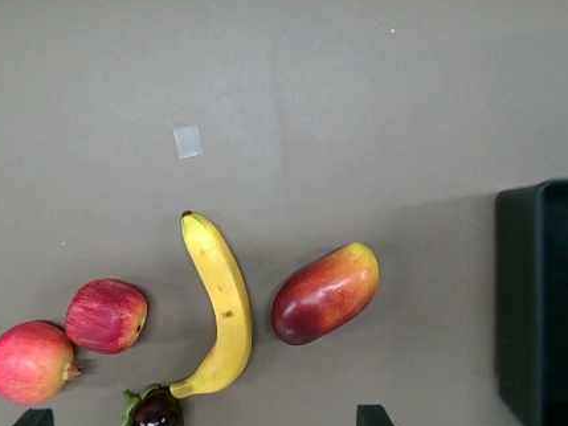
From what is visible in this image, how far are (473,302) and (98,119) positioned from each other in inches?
16.95

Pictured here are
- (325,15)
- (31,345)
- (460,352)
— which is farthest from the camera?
(460,352)

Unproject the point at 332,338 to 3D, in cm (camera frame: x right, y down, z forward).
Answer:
(5.1, 13.2, 54.5)

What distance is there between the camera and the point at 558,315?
0.56m

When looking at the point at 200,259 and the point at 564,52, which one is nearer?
the point at 200,259

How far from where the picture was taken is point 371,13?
516 millimetres

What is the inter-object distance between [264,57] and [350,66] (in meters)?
0.09

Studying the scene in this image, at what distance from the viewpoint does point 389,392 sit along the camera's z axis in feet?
1.82

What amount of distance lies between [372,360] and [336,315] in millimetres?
100

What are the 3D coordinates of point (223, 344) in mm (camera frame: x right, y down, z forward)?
(-60, 130, 499)

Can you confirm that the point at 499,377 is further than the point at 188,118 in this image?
Yes

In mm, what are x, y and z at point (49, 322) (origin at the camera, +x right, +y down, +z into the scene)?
(-247, 115, 519)

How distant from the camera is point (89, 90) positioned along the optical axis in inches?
19.70

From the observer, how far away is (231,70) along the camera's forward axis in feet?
1.67

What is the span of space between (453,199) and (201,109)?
272 mm

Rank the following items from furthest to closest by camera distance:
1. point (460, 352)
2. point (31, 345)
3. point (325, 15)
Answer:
point (460, 352), point (325, 15), point (31, 345)

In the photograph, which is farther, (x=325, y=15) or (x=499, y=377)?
(x=499, y=377)

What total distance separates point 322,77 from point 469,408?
0.38 m

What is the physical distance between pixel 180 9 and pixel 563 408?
0.57m

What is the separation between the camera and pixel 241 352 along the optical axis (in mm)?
502

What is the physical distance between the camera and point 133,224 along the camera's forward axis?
51.7cm

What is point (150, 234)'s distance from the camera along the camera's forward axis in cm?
51.9

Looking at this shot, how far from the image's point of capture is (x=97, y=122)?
50.4 cm
